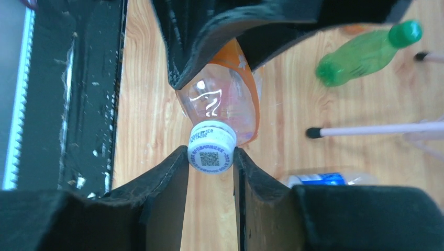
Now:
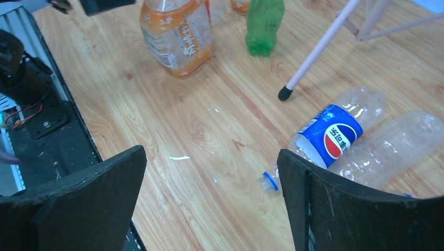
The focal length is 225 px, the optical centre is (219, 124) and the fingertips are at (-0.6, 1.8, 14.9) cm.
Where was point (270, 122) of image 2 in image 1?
[283, 146]
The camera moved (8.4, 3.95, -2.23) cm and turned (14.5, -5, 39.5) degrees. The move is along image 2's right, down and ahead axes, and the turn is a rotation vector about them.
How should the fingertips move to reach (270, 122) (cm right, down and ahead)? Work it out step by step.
Match in image 1: (283, 146)
Lens distortion: small
Corrected for the turn = (283, 146) rotated by (-14.5, 5, -39.5) degrees = (325, 146)
Parallax in x = 325 - 270 = 55 px
Pixels from centre = 325 - 219 = 106 px
Depth = (focal length * move right - pixels from centre * move ahead) / parallax = (225 * 8.4 - 106 * (-2.23)) / 55 = (1890 - (-236.38)) / 55 = 2126.38 / 55 = 38.7 cm
Right of the camera = (x - centre x) * depth / focal length = (270 - 219) * 38.7 / 225 = 8.8 cm
Down from the camera = (y - centre y) * depth / focal length = (122 - 124) * 38.7 / 225 = -0.3 cm
From the fingertips = (right, down, depth) - fingertips = (8.8, -0.3, 38.7) - (-0.6, 1.8, 14.9) = (9.4, -2.1, 23.8) cm
Between the fingers? no
